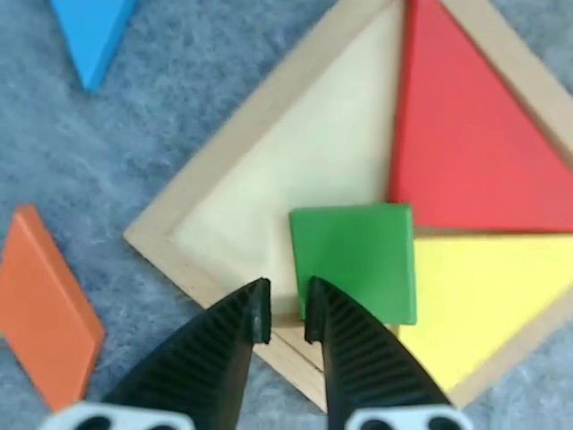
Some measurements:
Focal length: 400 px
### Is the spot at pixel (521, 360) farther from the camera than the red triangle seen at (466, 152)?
Yes

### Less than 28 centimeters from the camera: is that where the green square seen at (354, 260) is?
Yes

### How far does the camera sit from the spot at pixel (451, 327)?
12.7 centimeters

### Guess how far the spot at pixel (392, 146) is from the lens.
12.3 centimeters

